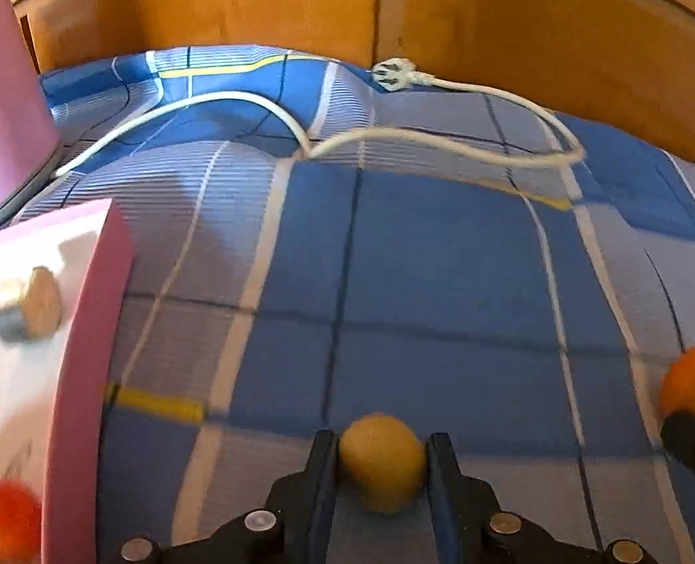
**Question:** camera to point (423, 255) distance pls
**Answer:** 181 millimetres.

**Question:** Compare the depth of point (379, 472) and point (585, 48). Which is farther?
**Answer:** Point (585, 48).

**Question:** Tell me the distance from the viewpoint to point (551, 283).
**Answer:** 179 millimetres.

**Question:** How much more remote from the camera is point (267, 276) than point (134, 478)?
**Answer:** 64 millimetres.

